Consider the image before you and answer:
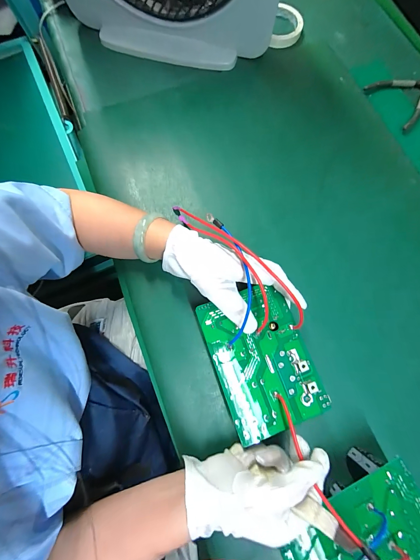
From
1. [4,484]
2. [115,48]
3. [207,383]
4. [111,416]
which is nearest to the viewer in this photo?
[4,484]

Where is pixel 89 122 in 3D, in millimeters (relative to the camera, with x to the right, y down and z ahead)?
(-207, -274, 426)

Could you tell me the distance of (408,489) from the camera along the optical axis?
0.921 ft

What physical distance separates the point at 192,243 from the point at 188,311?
0.344ft

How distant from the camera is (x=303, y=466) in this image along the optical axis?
25.8 centimetres

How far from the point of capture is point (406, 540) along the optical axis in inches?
10.73

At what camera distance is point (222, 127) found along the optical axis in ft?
1.447

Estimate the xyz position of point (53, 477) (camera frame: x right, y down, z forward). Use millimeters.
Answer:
(-159, 199, 277)

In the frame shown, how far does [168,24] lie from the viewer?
0.418m

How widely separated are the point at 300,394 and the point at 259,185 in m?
0.325

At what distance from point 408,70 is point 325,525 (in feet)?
2.355

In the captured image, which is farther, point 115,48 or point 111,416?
point 115,48

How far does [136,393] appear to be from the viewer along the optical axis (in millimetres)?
458

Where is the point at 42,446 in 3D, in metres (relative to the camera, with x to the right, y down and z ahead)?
(-0.168, 0.165, 0.271)

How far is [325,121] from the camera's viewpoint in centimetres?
42.3

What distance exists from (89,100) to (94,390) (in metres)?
0.489

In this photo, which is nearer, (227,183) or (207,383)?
(207,383)

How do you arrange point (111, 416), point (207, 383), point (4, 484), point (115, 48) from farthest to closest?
1. point (115, 48)
2. point (111, 416)
3. point (207, 383)
4. point (4, 484)

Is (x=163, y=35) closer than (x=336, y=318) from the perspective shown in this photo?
No

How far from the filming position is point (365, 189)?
1.356ft

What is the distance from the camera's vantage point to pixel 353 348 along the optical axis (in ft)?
1.187

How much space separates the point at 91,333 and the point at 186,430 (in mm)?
225
